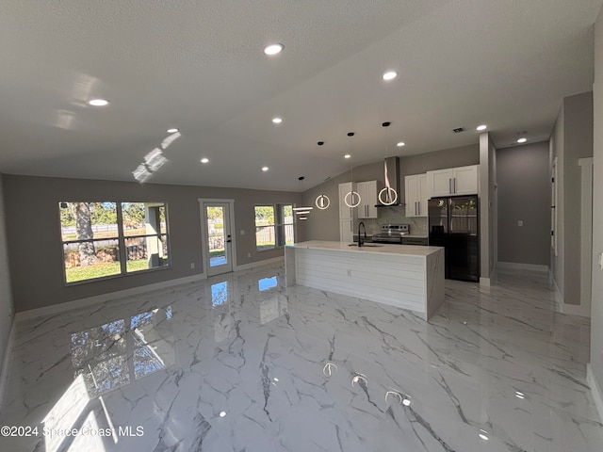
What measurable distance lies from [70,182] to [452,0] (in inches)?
236

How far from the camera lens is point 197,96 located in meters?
2.48

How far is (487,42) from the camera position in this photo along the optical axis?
231 centimetres

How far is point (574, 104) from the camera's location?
11.7 ft

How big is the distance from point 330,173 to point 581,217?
18.4 ft

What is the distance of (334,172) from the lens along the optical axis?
820cm

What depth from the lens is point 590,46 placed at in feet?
8.02

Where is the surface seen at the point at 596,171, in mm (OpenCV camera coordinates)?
(2330, -427, 2154)

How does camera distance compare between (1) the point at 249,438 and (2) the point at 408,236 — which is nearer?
(1) the point at 249,438

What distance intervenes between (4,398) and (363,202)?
7.03m

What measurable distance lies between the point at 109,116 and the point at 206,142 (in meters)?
2.12

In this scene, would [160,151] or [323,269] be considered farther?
[323,269]

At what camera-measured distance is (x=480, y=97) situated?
3428 mm

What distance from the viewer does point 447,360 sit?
2.72 meters

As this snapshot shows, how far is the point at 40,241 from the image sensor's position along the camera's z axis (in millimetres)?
4551

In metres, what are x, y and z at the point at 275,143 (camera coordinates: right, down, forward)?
(-0.50, -1.58, 5.22)

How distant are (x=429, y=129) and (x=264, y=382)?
14.9 ft

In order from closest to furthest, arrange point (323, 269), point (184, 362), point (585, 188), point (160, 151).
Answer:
1. point (184, 362)
2. point (585, 188)
3. point (160, 151)
4. point (323, 269)

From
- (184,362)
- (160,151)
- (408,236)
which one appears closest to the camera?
(184,362)

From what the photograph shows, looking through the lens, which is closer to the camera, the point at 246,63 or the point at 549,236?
the point at 246,63

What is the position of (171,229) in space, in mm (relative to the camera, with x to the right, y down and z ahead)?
(-2959, 75, 6238)

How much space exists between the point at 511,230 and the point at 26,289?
9657 mm

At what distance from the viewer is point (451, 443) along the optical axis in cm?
176
